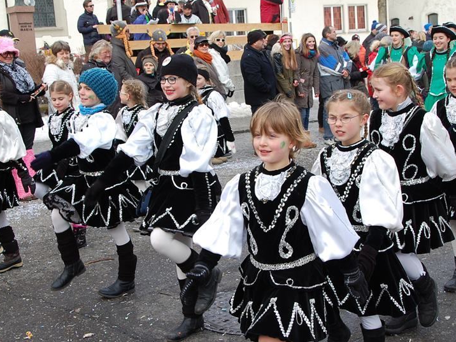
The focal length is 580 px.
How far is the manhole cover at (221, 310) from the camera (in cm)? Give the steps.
Endpoints: (222, 291), (222, 334)
Actual size ~ 30.6 cm
Size in pixels = 334 - 291 = 43 px
Distance = focal length * actual size / size in pixels = 580 * 30.6 / 43 = 412.7 cm
